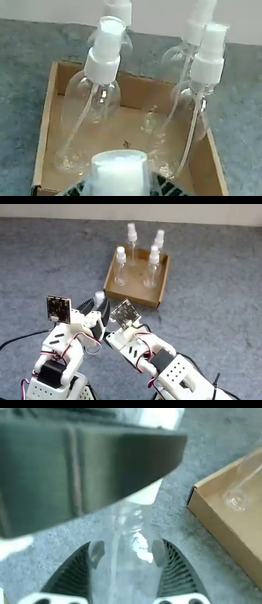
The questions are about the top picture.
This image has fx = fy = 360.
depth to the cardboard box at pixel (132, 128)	16.5 inches
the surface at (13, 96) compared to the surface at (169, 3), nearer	the surface at (13, 96)
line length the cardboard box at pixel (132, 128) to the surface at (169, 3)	10.2 inches
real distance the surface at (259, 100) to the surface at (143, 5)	9.1 inches
